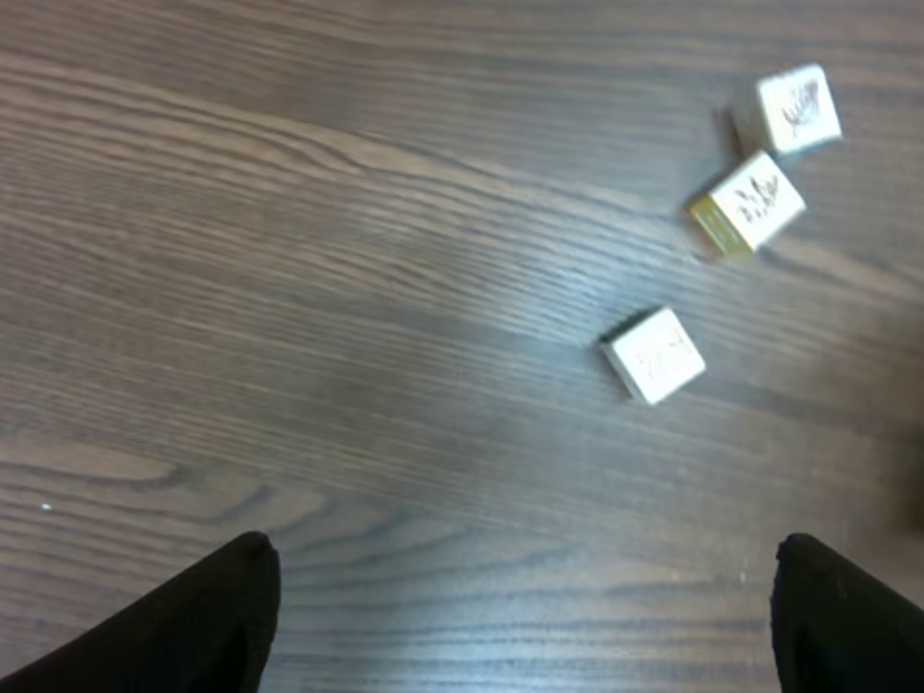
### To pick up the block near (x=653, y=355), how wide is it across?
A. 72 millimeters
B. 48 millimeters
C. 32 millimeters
C

